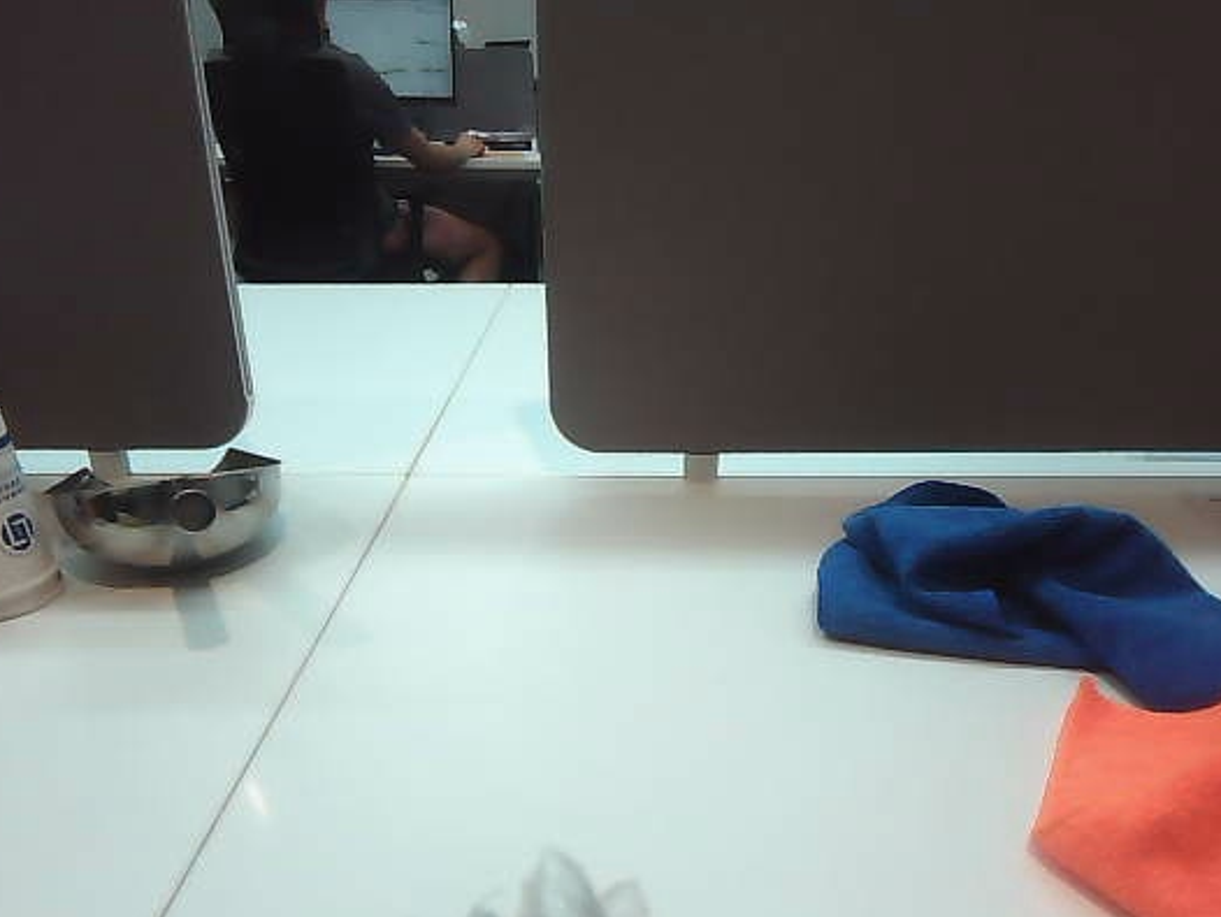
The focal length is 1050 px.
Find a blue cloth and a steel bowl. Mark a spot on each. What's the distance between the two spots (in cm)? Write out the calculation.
Blue cloth: at (1027, 590), depth ≈ 50.2 cm
Steel bowl: at (165, 514), depth ≈ 55.7 cm
Offset across the image ≈ 43.4 cm
Depth offset = 55.7 - 50.2 = 5.5 cm
Total distance = √(offset across the image² + depth offset²) = √(43.4² + 5.5²) = 43.7 cm
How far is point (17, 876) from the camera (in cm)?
36.1
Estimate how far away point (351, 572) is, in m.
0.584
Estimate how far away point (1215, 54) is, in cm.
59.6
